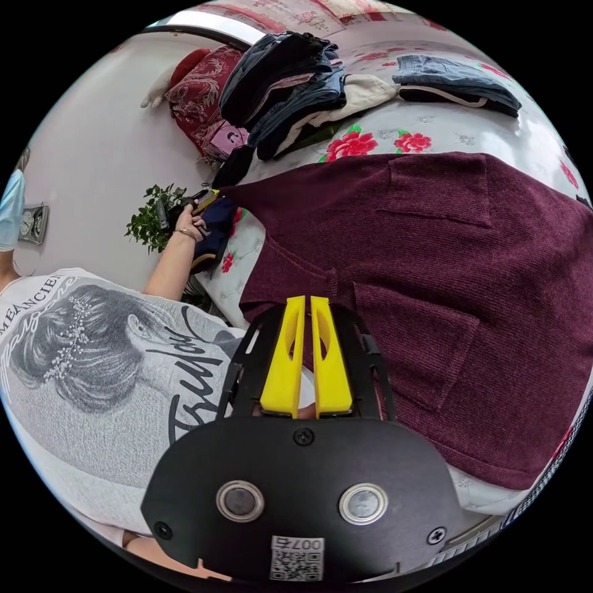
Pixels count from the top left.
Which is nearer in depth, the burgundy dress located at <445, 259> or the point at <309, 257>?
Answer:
The burgundy dress located at <445, 259> is nearer.
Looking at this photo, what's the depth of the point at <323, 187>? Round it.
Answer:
Depth: 40 cm.
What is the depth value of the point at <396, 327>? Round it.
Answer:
Around 25 cm.
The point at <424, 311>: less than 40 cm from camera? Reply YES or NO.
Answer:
YES
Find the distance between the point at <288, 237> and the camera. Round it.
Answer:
About 45 cm.
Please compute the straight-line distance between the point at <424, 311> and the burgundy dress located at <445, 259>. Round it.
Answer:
It's about 9 cm.
